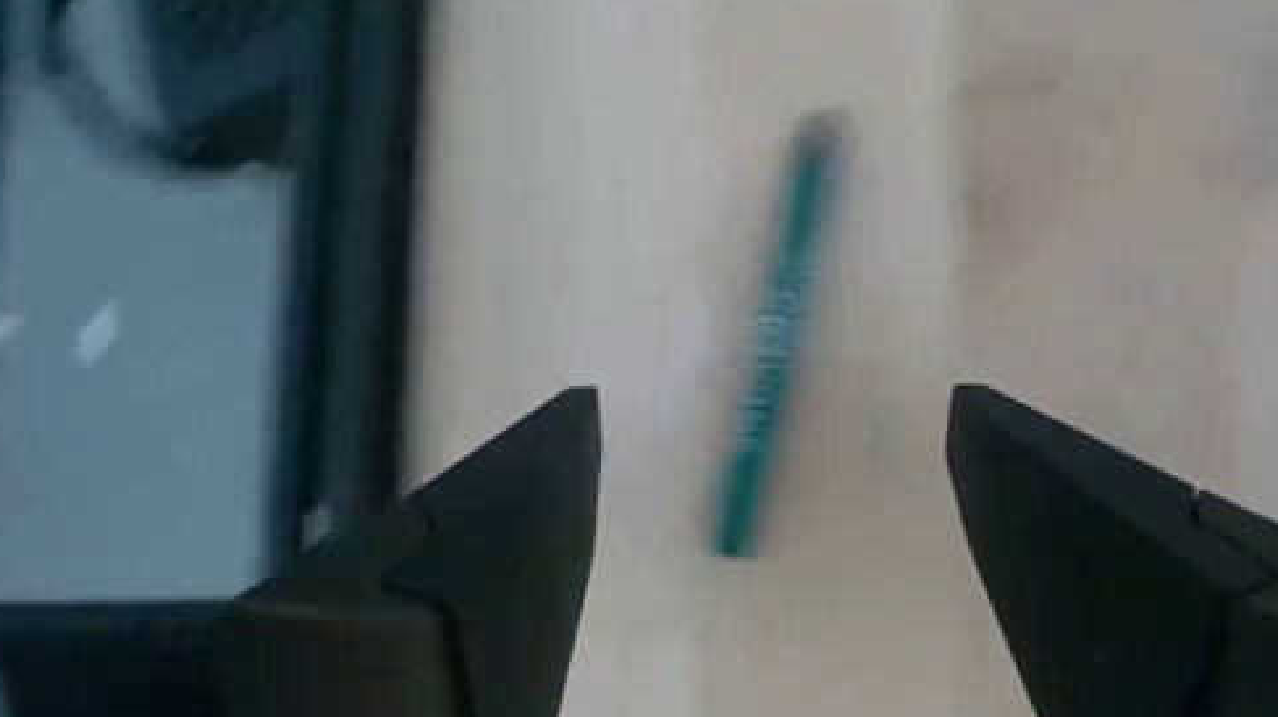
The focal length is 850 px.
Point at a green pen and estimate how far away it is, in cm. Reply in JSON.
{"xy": [772, 326], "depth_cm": 17.7}
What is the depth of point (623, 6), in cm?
19.5
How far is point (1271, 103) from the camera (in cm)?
16.7
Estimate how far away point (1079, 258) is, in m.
0.169
